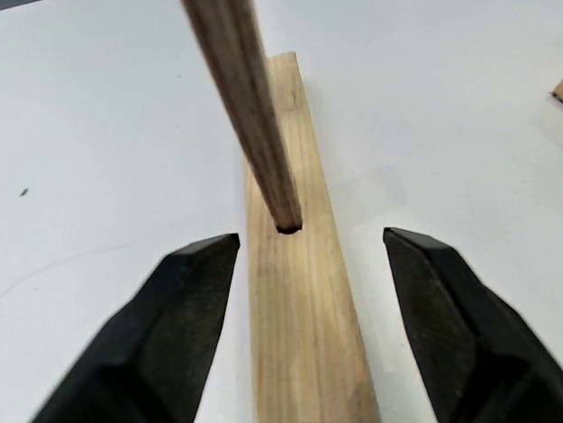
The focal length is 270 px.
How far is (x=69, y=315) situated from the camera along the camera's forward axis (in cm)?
14.6

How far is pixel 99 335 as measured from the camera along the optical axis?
2.23 inches

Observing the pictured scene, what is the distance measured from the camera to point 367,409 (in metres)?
0.083

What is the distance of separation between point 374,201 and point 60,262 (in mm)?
185

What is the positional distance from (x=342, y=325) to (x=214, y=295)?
4.9 cm

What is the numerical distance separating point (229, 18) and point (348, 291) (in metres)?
0.093

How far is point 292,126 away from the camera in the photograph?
157 millimetres

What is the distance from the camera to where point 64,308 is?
5.82 inches

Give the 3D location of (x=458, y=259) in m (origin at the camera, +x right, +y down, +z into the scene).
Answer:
(0.043, 0.012, 0.063)

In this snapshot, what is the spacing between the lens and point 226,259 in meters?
0.088

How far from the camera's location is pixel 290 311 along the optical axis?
0.102m

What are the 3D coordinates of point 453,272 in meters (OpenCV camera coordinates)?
(0.040, 0.014, 0.060)

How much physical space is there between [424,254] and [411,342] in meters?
0.030

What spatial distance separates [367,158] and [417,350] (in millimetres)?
133

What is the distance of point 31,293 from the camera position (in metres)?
0.153

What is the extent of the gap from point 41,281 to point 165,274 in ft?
0.464

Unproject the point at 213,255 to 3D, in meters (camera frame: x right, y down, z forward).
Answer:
(-0.019, 0.013, 0.078)

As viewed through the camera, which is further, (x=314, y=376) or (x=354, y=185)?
(x=354, y=185)

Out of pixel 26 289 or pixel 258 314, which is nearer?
pixel 258 314

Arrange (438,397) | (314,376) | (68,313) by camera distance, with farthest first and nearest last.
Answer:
1. (68,313)
2. (314,376)
3. (438,397)

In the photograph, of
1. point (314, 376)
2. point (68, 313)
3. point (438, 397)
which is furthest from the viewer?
point (68, 313)

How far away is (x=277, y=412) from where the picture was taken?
0.086m

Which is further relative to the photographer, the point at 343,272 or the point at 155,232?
the point at 155,232
